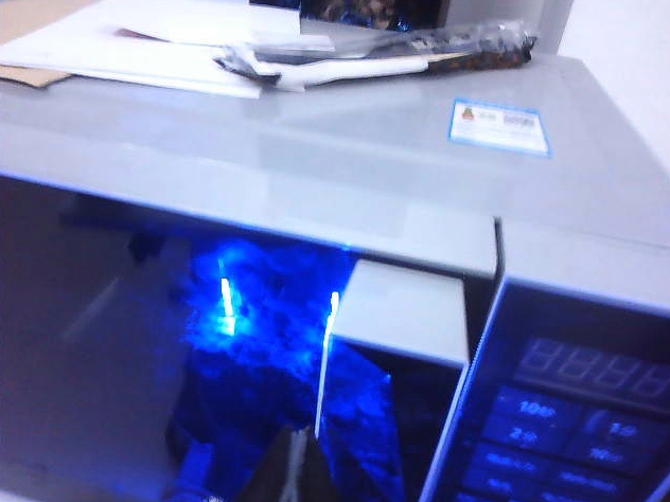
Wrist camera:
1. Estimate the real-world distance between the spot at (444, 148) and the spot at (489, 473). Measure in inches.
Approximately 5.2 inches.
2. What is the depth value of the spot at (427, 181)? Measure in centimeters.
About 18.0 centimeters.
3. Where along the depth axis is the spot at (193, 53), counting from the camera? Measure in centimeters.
Depth: 27.9 centimeters.
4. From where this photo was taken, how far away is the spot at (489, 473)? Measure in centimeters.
Maybe 18.8 centimeters.
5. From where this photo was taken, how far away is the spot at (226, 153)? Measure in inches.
7.3 inches from the camera.
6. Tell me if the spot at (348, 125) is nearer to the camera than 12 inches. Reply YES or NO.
YES
